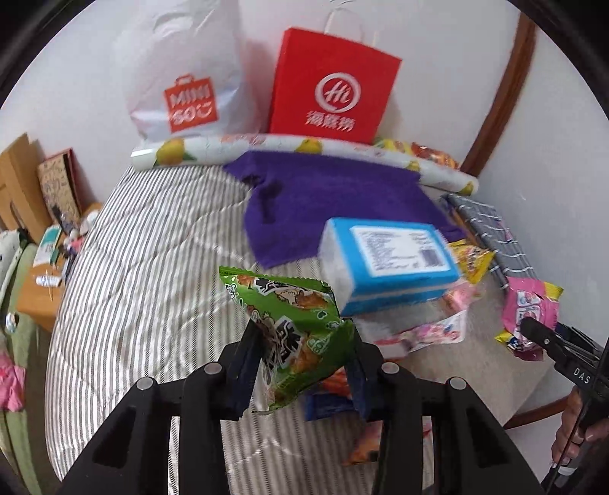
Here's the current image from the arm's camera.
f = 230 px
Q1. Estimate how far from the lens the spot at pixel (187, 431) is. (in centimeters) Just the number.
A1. 4.5

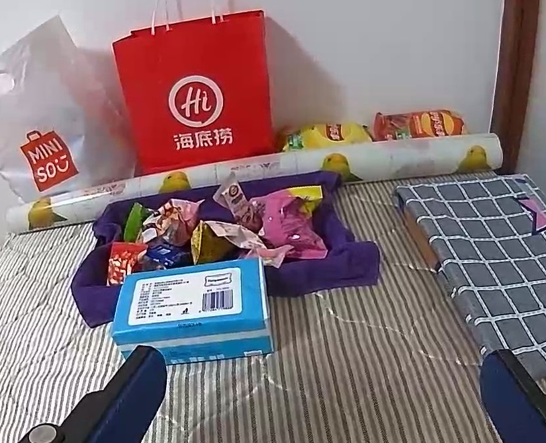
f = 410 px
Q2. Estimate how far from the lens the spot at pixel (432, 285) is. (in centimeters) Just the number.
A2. 44.1

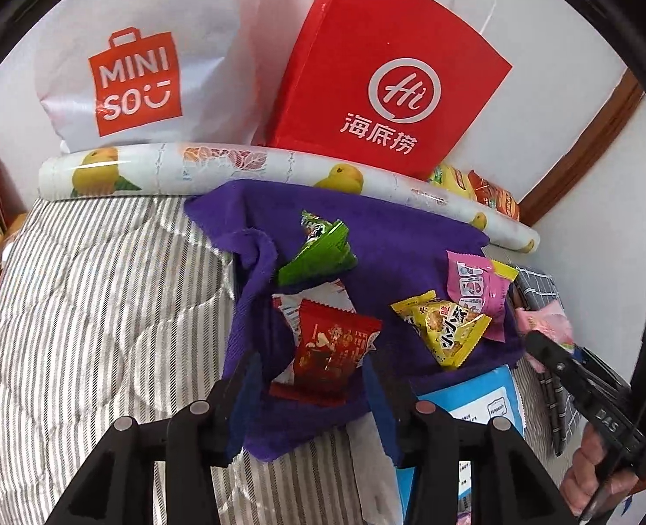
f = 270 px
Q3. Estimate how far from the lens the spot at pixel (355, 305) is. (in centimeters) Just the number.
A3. 23.3

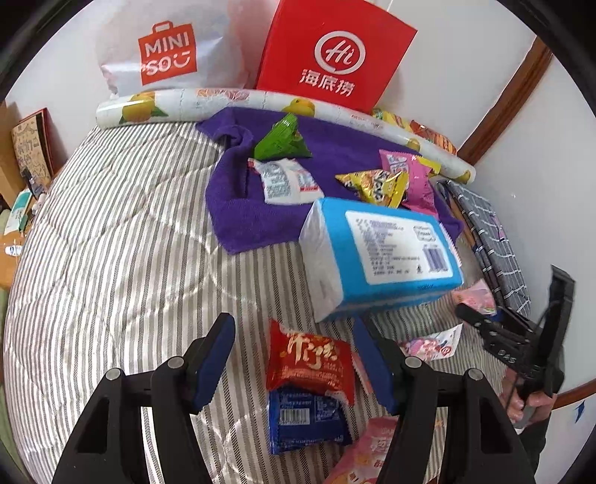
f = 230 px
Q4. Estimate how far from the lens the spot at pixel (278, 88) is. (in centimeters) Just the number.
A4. 30.7

